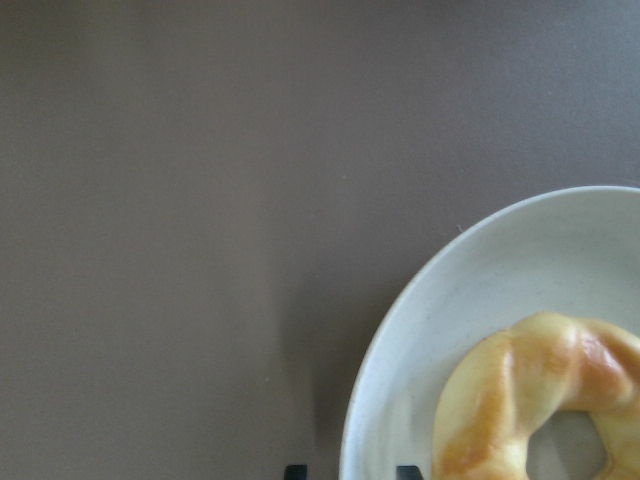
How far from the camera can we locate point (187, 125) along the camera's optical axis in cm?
17.1

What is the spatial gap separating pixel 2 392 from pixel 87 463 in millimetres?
37

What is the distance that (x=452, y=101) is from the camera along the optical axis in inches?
7.40

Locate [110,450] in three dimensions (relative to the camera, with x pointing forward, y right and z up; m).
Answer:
(0.158, -0.071, -0.071)

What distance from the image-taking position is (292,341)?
170 mm

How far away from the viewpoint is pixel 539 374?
15.8 centimetres

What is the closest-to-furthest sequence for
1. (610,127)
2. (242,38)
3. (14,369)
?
(14,369), (242,38), (610,127)

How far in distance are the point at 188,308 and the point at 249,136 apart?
0.067m

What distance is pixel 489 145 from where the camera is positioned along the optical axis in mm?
189

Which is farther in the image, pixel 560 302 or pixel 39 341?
pixel 560 302

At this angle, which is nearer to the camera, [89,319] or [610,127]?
[89,319]

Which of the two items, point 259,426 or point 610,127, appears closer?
point 259,426

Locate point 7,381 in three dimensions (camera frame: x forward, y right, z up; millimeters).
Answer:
(155, -105, -47)

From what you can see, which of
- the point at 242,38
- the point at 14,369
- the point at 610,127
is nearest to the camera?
the point at 14,369

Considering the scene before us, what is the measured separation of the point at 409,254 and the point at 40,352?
0.135 m

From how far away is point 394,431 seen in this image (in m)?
0.166

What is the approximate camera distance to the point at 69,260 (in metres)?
0.161

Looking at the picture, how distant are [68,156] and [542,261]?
18.2 centimetres

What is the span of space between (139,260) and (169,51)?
78 millimetres

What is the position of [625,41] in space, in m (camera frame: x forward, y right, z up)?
(0.203, 0.134, 0.088)

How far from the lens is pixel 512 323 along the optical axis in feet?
0.586

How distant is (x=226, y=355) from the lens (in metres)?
0.166

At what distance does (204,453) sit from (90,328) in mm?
59
